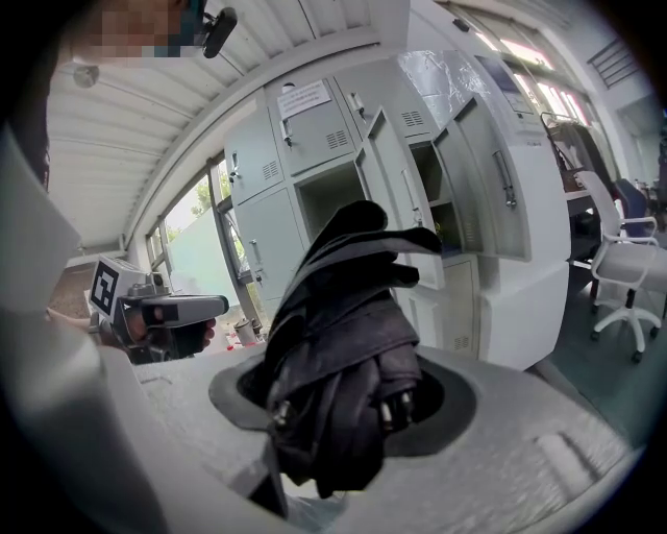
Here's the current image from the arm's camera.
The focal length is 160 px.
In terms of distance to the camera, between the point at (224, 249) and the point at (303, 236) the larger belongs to the point at (224, 249).
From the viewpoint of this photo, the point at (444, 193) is 51 cm away.
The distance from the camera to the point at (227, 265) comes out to 154 cm.
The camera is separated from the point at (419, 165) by 59 cm.
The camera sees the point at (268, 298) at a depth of 68 cm.
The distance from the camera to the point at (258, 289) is 69 cm.
